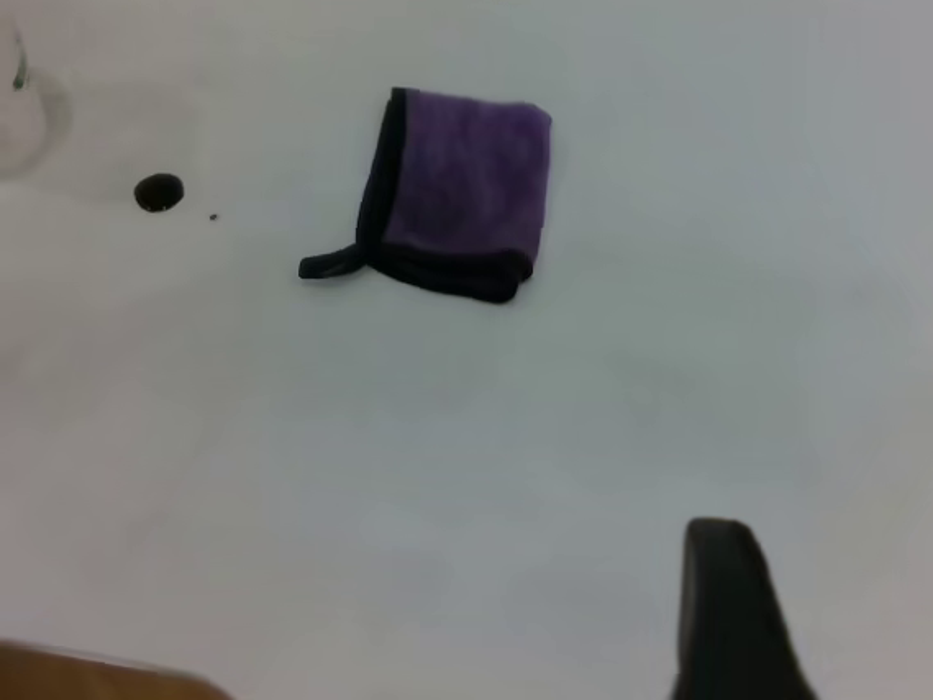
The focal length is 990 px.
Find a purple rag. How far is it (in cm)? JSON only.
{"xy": [458, 192], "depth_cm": 58.1}
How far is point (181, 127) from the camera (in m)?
0.605
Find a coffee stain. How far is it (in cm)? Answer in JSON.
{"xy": [158, 192], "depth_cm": 58.1}
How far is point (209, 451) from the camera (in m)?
0.510
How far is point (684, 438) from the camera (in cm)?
53.3
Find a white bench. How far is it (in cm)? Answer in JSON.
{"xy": [737, 241], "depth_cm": 59.5}
